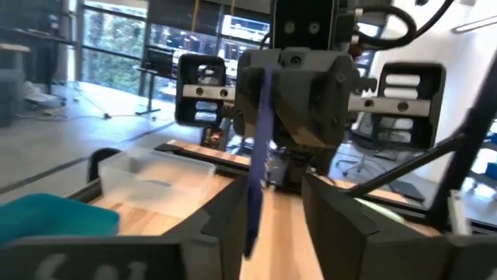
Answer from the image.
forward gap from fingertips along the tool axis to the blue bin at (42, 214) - 16.3 centimeters.
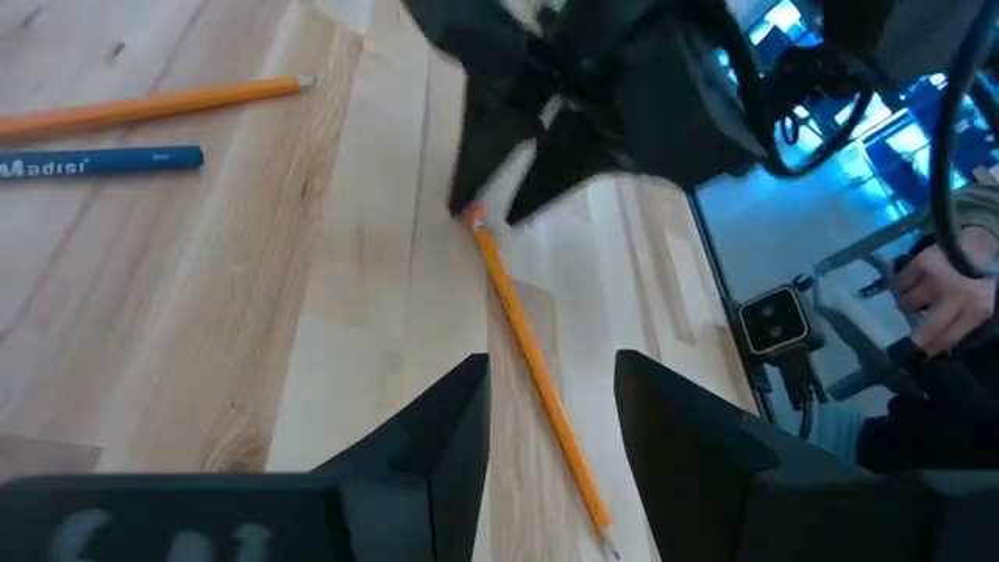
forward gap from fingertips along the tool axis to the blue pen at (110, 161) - 8.5 centimeters.
